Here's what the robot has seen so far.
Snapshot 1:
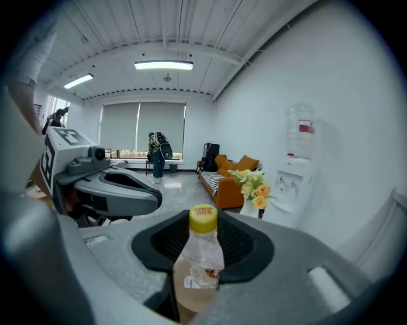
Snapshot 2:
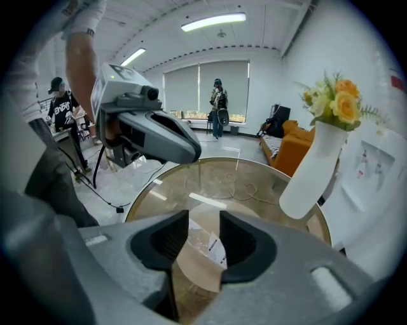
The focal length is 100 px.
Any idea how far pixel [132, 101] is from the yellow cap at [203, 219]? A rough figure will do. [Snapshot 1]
4.6 metres

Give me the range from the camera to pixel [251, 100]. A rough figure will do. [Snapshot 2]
2.6 metres

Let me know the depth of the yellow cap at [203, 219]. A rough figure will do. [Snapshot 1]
0.1 metres

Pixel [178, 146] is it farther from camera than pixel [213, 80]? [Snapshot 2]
nope

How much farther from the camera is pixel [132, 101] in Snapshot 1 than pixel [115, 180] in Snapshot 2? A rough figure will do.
1.8 metres

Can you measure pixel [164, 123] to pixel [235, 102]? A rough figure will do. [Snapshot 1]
2.6 metres

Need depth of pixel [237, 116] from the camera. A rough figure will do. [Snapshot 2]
3.1 metres

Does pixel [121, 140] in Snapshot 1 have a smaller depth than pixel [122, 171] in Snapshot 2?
nope

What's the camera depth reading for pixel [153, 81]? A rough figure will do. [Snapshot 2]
3.5 metres

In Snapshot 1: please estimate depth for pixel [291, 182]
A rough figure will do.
0.6 metres

